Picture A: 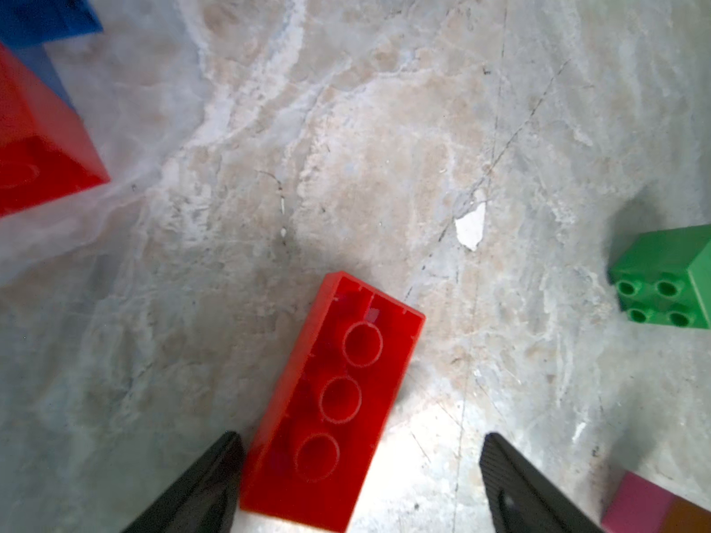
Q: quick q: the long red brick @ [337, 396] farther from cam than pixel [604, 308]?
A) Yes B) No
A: B) No
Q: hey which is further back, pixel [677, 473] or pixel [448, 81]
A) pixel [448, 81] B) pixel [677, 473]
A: B) pixel [677, 473]
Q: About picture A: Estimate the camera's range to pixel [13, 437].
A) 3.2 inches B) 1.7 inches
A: A) 3.2 inches
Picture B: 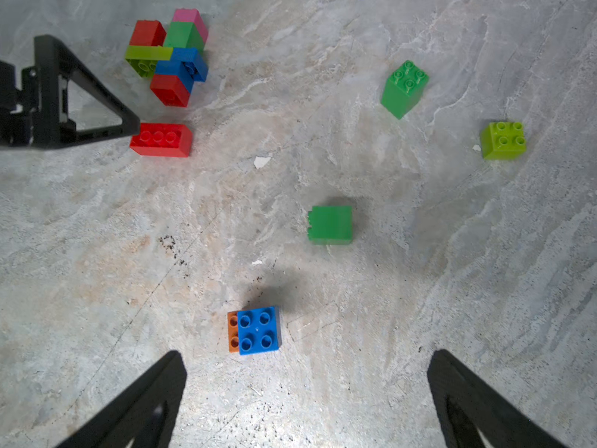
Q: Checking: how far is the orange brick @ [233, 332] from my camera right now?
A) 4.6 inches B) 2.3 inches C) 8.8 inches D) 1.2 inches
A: C) 8.8 inches
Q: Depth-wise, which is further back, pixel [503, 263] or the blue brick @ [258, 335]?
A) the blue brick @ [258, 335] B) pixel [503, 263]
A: B) pixel [503, 263]
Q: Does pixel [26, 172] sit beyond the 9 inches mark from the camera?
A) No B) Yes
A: B) Yes
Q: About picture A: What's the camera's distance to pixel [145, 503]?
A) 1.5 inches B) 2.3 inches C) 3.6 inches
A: C) 3.6 inches
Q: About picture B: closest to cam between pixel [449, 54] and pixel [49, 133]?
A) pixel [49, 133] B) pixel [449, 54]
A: A) pixel [49, 133]
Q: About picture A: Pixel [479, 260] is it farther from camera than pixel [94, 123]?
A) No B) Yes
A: B) Yes
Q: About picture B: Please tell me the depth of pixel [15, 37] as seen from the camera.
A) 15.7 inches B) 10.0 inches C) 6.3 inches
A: A) 15.7 inches
